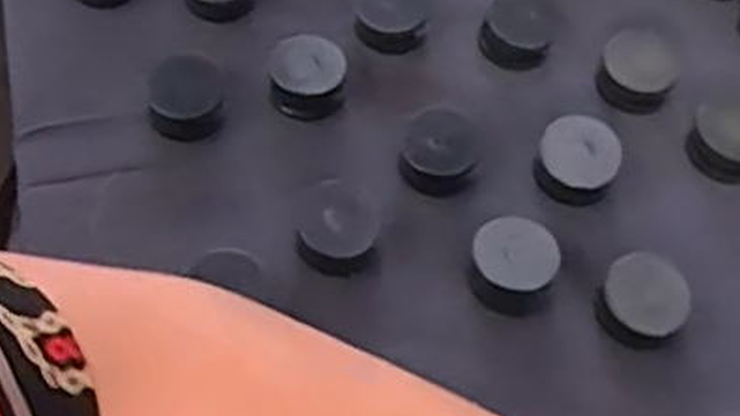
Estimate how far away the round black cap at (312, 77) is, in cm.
45.1
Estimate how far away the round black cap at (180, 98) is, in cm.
44.2
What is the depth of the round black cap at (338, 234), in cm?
41.6
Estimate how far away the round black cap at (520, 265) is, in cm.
40.6
